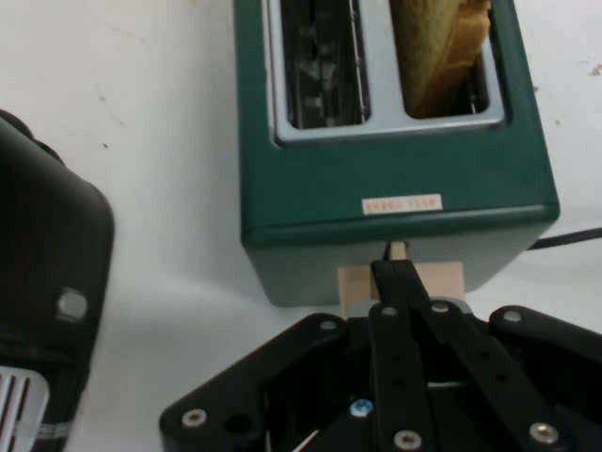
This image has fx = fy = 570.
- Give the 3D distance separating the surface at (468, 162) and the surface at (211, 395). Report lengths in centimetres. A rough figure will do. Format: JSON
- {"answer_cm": 15}
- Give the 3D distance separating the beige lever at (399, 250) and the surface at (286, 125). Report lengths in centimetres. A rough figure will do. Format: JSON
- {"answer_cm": 7}
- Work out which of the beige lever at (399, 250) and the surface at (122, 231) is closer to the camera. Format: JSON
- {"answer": "beige lever at (399, 250)"}
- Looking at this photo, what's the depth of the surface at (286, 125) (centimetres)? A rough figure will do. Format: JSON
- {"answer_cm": 23}
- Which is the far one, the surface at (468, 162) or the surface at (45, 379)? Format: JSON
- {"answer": "surface at (45, 379)"}
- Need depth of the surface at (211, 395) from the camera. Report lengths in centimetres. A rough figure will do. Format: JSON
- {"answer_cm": 12}
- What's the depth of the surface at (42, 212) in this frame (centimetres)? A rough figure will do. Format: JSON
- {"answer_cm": 30}
